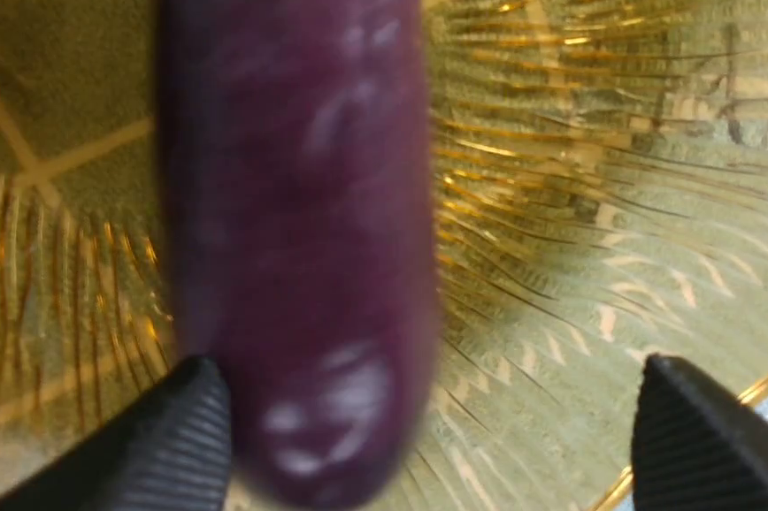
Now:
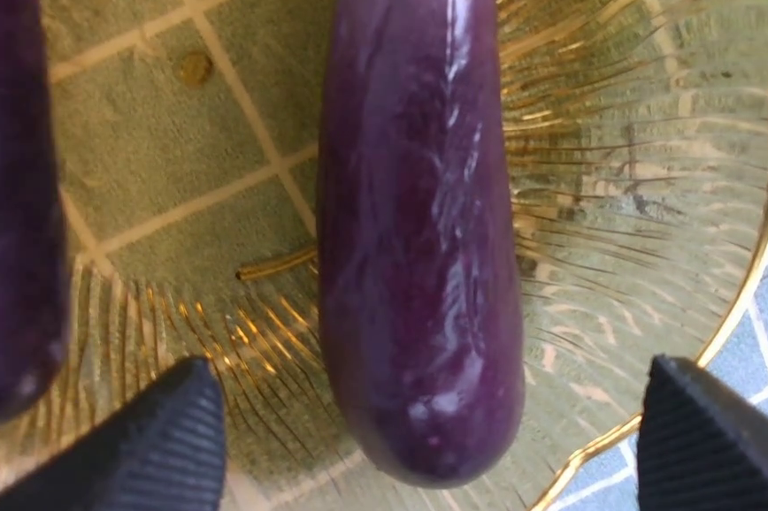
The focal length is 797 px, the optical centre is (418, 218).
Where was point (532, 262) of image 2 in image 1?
[593, 203]
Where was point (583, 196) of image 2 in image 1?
[665, 120]
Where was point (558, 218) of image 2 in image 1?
[631, 148]
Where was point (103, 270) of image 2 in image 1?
[47, 198]
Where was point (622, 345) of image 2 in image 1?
[702, 306]
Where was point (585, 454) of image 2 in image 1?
hidden
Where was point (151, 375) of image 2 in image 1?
[113, 335]
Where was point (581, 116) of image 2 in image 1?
[671, 13]
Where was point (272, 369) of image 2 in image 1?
hidden
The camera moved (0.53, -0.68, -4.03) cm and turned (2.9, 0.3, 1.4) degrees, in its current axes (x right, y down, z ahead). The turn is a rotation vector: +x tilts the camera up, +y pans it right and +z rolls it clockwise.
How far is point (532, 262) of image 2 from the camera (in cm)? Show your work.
In image 1: (593, 203)
Lens distortion: small
Without the rotation = (593, 203) rotated by (-2.9, -0.3, -1.4) degrees = (589, 239)
Shift in x = 589 - 532 = 57 px
Pixels from centre = 589 - 418 = 171 px
Depth = (focal length * move right - pixels from centre * move ahead) / shift = (797 * 0.53 - 171 * (-4.03)) / 57 = (422.41 - (-689.13)) / 57 = 1111.54 / 57 = 19.5 cm
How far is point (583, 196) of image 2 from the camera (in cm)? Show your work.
In image 1: (665, 120)
Lens distortion: small
Without the rotation = (665, 120) rotated by (-2.9, -0.3, -1.4) degrees = (657, 155)
Shift in x = 657 - 583 = 74 px
Pixels from centre = 657 - 418 = 239 px
Depth = (focal length * move right - pixels from centre * move ahead) / shift = (797 * 0.53 - 239 * (-4.03)) / 74 = (422.41 - (-963.17)) / 74 = 1385.58 / 74 = 18.7 cm
